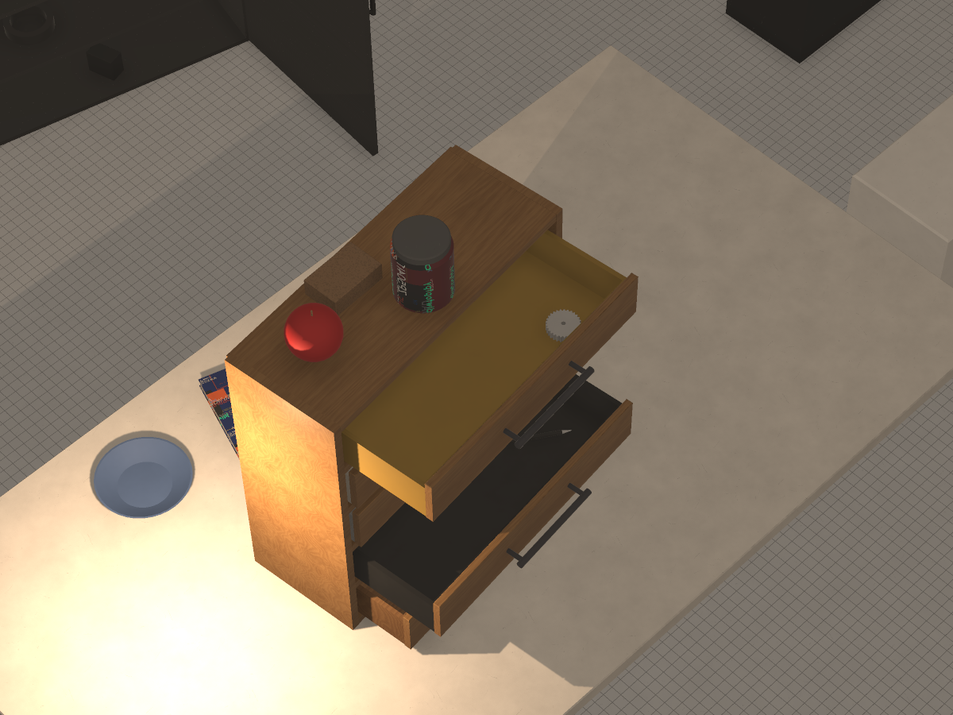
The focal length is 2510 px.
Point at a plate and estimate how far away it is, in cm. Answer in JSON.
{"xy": [143, 477], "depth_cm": 398.8}
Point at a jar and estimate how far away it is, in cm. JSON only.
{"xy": [422, 264], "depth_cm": 343.9}
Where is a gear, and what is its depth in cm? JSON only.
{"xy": [561, 324], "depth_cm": 363.0}
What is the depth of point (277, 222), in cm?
513.0
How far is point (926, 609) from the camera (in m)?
4.561
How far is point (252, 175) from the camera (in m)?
5.209
